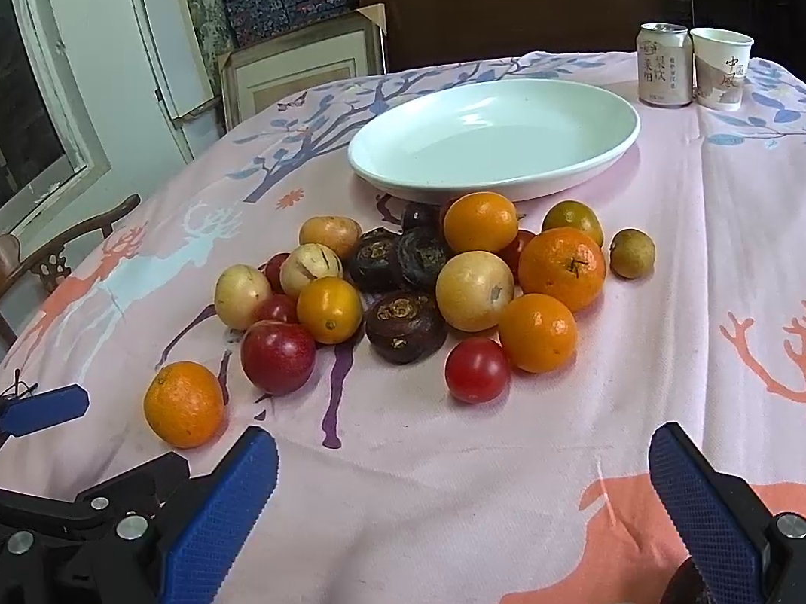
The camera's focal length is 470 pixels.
In the camera image, is it false that the red tomato at column 477, row 364 isn't on the paper cup's left?
Answer: yes
If you subtract the horizontal image position of the dark brown fruit at column 406, row 327 from that of the paper cup, measured from the left edge, is the result positive?
Answer: yes
